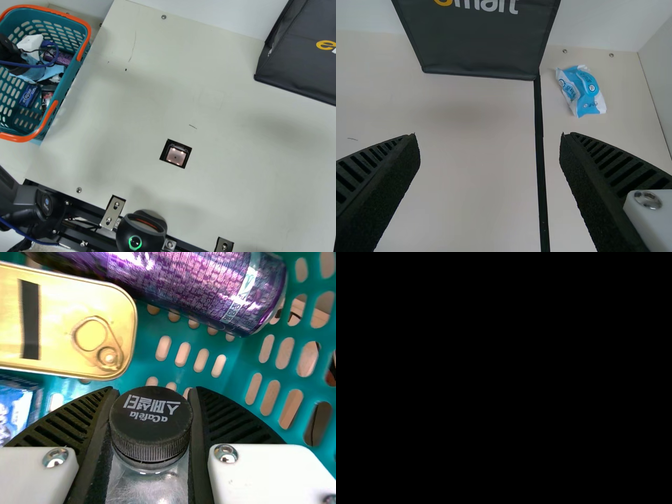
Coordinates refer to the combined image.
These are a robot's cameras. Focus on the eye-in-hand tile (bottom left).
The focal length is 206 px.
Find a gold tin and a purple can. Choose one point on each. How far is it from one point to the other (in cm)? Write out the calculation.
Gold tin: pixel (58, 320), depth ≈ 11.5 cm
Purple can: pixel (210, 289), depth ≈ 11.7 cm
Offset in the image plane ≈ 8.8 cm
Depth offset = 11.7 - 11.5 = 0.2 cm
Straight-line distance = √(offset in the image plane² + depth offset²) = √(8.8² + 0.2²) = 8.8 cm
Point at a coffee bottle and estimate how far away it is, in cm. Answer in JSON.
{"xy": [150, 422], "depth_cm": 9.5}
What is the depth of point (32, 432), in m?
0.080
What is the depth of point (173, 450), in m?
0.091
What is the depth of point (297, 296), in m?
0.142
